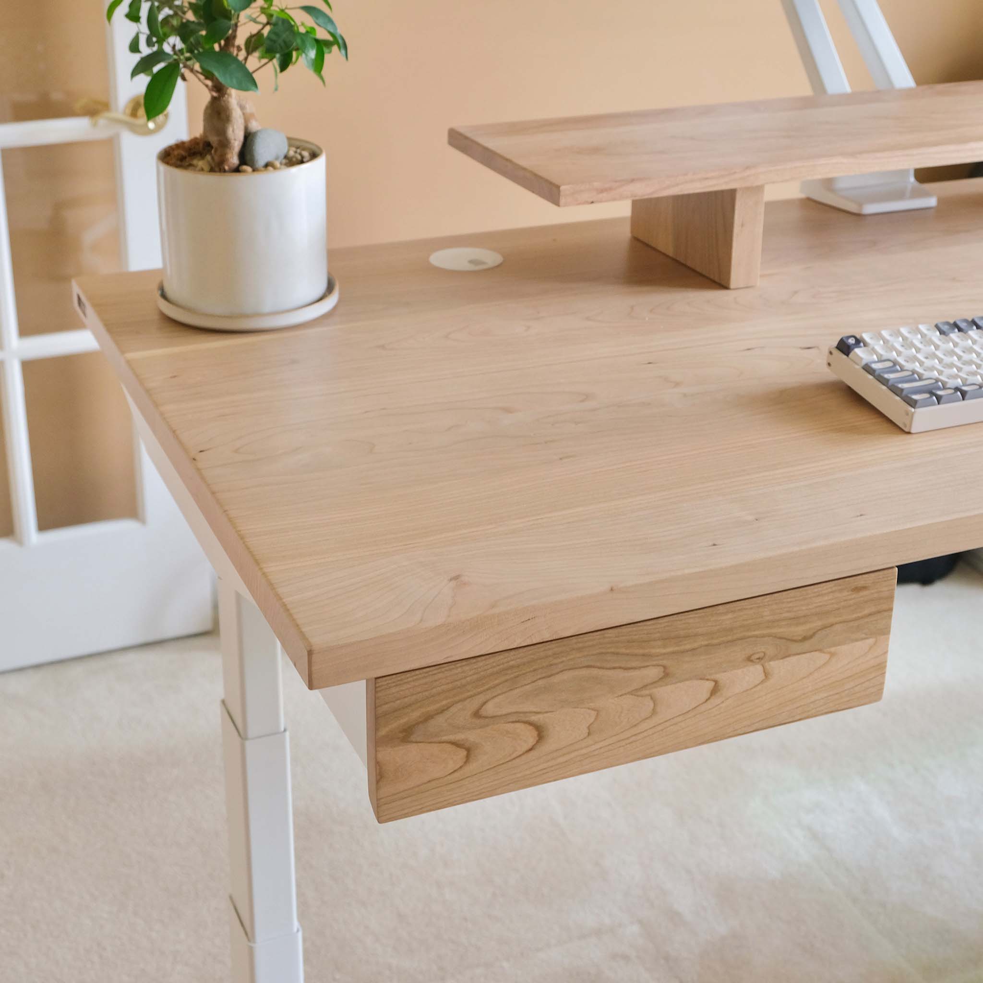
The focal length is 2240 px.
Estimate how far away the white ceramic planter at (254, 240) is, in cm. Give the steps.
Endpoints: (292, 138), (292, 313)
Actual size ~ 16.2 cm
Size in the image = 313 - 138 = 175 px
Depth = focal length * actual size / size in the image = 2240 * 16.2 / 175 = 207.4 cm
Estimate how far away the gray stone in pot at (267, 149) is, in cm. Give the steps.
Endpoints: (241, 149), (288, 149)
Actual size ~ 4.3 cm
Size in the image = 288 - 241 = 47 px
Depth = focal length * actual size / size in the image = 2240 * 4.3 / 47 = 204.9 cm
